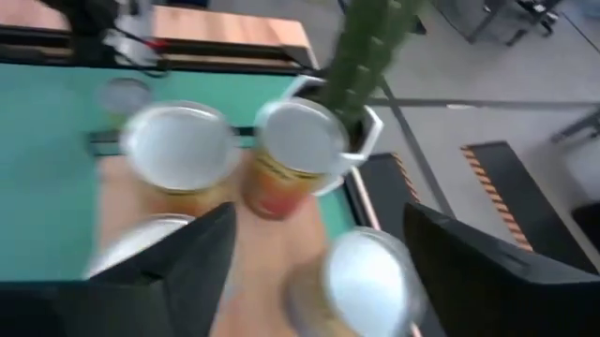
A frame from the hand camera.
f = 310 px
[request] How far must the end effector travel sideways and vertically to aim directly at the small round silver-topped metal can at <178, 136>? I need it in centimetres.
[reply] left: 8.8 cm and up: 0.5 cm
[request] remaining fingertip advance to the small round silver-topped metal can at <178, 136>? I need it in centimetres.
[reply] 9.5 cm
